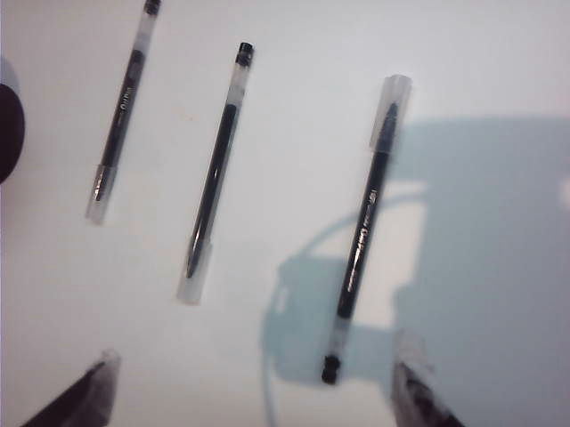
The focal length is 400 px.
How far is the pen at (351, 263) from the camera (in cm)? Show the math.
Physical size ~ 15.6 cm
Edge pixels: (323, 380), (399, 75)
Apparent size = sqrt((399 - 323)**2 + (380 - 75)**2) = 314 px
Distance from the camera = focal length * physical size / apparent size = 400 * 15.6 / 314 = 19.9 cm
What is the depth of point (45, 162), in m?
0.300
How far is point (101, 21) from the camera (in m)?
0.287
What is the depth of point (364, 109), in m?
0.207
